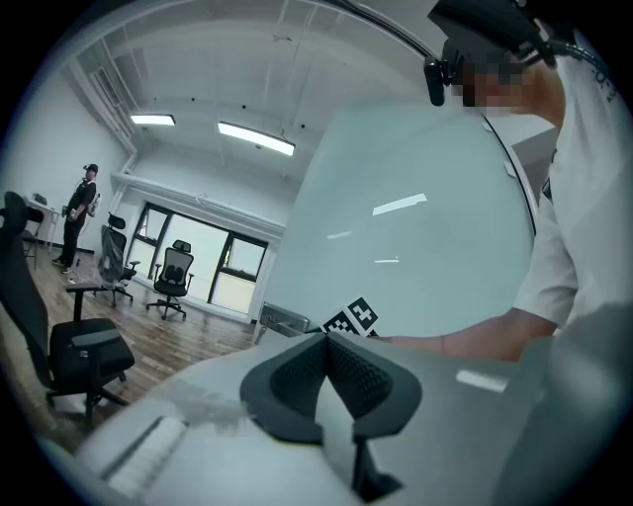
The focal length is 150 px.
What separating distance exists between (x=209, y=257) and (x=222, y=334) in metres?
1.613

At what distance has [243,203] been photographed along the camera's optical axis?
2.678 m

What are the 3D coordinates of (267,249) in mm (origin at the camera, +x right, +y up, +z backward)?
(-1019, 103, -2880)

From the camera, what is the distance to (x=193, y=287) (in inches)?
96.93

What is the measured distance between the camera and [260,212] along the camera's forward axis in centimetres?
278.2

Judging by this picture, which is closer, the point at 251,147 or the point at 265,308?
the point at 265,308

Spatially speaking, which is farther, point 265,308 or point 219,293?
point 219,293

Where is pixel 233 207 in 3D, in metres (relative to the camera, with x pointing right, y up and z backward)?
(-1.486, 0.838, -2.349)

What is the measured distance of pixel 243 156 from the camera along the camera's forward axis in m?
2.540

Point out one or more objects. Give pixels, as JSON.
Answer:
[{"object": "person", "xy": [79, 213]}]

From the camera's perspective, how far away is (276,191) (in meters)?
2.940

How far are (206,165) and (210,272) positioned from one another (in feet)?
7.360

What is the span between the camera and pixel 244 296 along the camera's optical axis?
9.241ft

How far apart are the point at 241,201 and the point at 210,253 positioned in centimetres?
125.2

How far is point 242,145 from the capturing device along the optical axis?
226.8cm

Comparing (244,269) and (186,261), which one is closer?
(186,261)

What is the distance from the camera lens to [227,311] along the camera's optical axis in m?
2.581

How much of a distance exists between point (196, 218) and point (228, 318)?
218.0 centimetres
